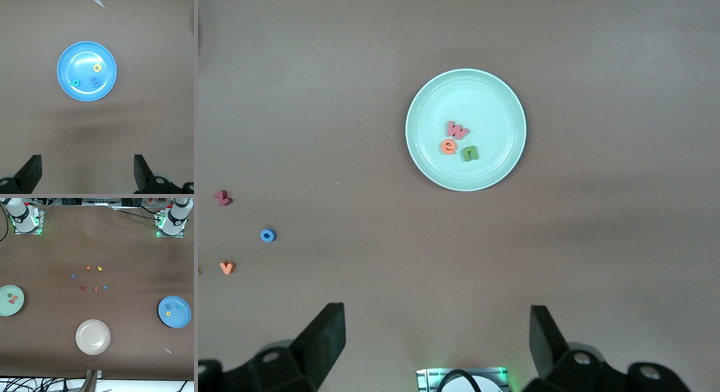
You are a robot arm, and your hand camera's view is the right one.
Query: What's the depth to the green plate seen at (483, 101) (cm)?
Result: 52.2
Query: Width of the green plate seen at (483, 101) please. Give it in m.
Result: 0.200
